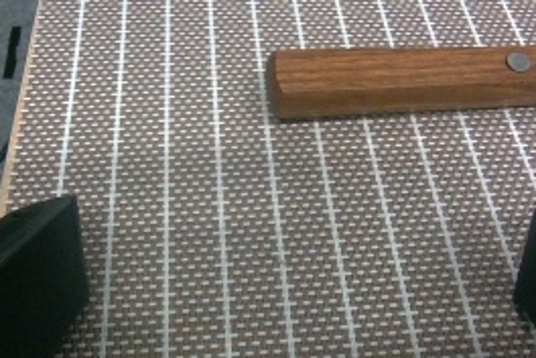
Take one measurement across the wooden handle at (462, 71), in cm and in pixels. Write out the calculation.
Real span ≈ 1.4 cm
Opposite edges: (461, 50), (464, 107)
Span in the image = √((464 − 461)² + (107 − 50)²) = 57 px
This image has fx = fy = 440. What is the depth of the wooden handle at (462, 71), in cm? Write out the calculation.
Depth = focal length × real span ÷ span in the image = 440 × 1.4 ÷ 57 = 10.8 cm
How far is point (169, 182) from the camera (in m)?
0.107
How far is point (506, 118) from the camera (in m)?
0.116
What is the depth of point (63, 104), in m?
0.116
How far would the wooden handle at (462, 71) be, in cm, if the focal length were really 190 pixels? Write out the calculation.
Depth = focal length × real span ÷ span in the image = 190 × 1.4 ÷ 57 = 4.7 cm
